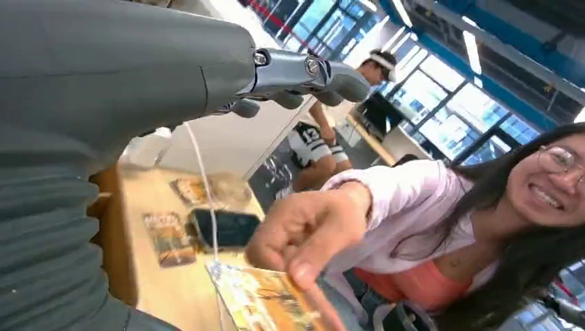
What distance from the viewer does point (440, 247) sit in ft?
1.958

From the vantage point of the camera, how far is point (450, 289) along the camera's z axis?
1.972 feet

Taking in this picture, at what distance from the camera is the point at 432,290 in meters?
0.606
